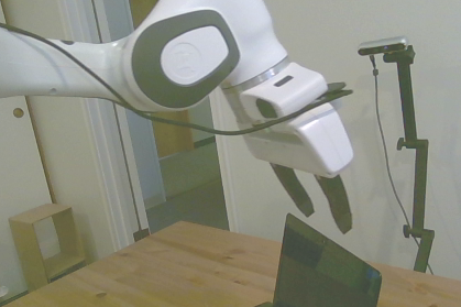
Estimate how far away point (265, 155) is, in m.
0.59
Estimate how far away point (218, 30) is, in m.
0.43
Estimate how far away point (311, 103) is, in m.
0.46
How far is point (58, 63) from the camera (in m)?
0.48
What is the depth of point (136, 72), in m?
0.42
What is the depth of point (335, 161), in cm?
45.6
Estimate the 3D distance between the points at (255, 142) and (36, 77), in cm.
27.4
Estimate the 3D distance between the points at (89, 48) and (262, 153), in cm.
25.0
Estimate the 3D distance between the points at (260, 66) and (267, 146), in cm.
12.5
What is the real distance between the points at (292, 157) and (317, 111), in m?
0.09
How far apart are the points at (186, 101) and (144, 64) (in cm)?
5.3
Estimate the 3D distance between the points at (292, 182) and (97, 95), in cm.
27.5
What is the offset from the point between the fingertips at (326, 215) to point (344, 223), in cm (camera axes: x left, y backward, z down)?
-1.5, 4.5, 0.7
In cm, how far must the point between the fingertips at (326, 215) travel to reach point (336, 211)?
6.0
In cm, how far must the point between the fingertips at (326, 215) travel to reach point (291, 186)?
6.2
